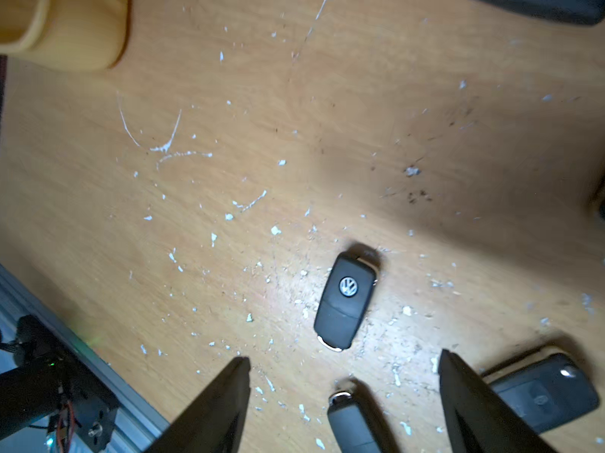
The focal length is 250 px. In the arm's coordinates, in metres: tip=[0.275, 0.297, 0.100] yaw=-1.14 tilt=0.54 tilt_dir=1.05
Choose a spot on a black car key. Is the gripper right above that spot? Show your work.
Black car key: at (352, 277)
Going straight down, the gripper lands at: (383, 295)
Error right in the image: about -0.018 m
Error up in the image: about 0.015 m
Image right, in the arm's axes = (cos(yaw), sin(yaw)) = (cos(-1.14), sin(-1.14)) = (0.418, -0.909)
Image up, in the arm's axes = (-sin(yaw), cos(yaw)) = (0.909, 0.418)
Move = error right * image right + error up * image up = -0.018 * (0.418, -0.909) + 0.015 * (0.909, 0.418) = (0.006, 0.023) m
Target = tip + move = (0.275, 0.297) + (0.006, 0.023) = (0.281, 0.320) m
Distance to move = sqrt(0.006^2 + 0.023^2) = 0.024 m
Lined up (within 0.02 m)? 0.024 >= 0.02, so no
